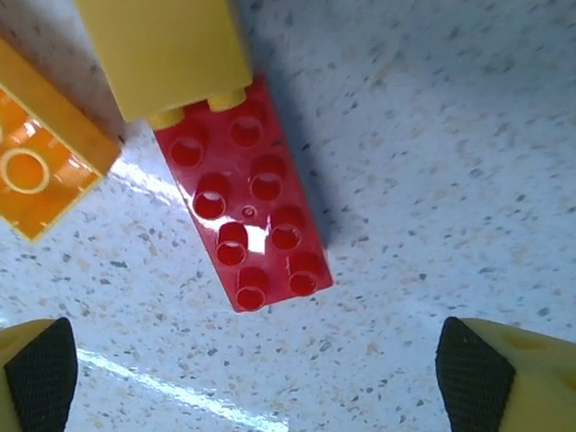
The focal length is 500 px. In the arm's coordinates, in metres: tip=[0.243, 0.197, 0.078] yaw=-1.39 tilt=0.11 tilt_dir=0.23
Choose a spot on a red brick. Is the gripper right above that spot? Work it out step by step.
Red brick: at (246, 212)
Spot straight below the gripper: (255, 223)
Offset right in the image ≈ -0.004 m
Offset up in the image ≈ 0.003 m
Image right, in the arm's axes = (cos(yaw), sin(yaw)) = (cos(-1.39), sin(-1.39)) = (0.180, -0.984)
Image up, in the arm's axes = (-sin(yaw), cos(yaw)) = (0.984, 0.180)
Move = offset right * image right + offset up * image up = -0.004 * (0.180, -0.984) + 0.003 * (0.984, 0.180) = (0.002, 0.004) m
New position = tip + move = (0.243, 0.197) + (0.002, 0.004) = (0.245, 0.201) m
Length of the move = sqrt(0.002^2 + 0.004^2) = 0.004 m
Lined up (within 0.02 m)? 0.004 < 0.02, so yes
